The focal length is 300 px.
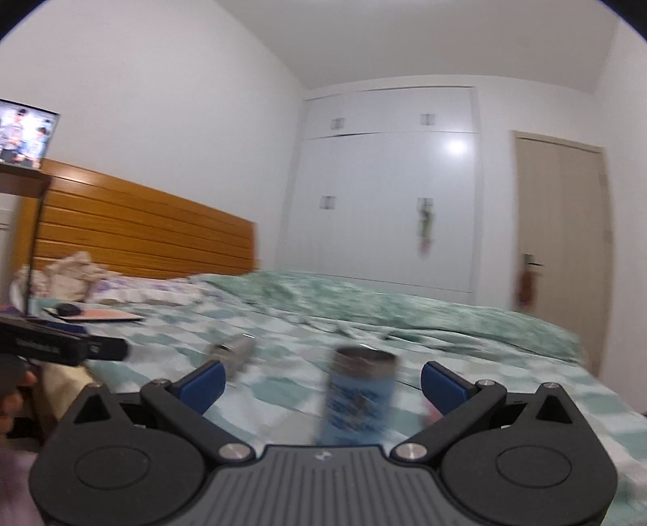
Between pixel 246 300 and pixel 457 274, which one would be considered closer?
pixel 246 300

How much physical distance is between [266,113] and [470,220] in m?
2.00

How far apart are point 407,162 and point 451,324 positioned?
1832 mm

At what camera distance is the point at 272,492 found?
46 mm

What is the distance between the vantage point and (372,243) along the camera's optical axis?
248.0 cm

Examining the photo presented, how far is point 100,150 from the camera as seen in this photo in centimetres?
116.9

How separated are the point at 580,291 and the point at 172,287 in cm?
271.1

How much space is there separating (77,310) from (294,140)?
9.009 ft

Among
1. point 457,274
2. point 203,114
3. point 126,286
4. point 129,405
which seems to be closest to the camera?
point 129,405

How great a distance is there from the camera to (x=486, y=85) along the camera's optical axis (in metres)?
2.03

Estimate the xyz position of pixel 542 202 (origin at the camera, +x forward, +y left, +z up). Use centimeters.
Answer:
(185.9, -173.2, 71.3)

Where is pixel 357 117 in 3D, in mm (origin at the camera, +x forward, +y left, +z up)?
(2590, -318, 1708)

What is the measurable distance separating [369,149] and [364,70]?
93.1 cm

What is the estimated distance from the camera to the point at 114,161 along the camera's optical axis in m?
1.27

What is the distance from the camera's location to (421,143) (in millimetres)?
2310

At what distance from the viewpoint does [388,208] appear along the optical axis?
2431 mm

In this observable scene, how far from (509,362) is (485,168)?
1902 millimetres

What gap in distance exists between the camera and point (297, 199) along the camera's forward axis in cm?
283.6

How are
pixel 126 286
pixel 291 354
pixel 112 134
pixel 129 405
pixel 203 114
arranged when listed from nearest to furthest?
pixel 129 405 < pixel 291 354 < pixel 126 286 < pixel 112 134 < pixel 203 114

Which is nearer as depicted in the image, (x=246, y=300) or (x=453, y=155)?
(x=246, y=300)

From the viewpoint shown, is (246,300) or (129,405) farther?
(246,300)

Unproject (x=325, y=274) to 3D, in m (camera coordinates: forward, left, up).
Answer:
(2.656, -0.003, 0.146)

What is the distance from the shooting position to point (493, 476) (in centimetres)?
4.5
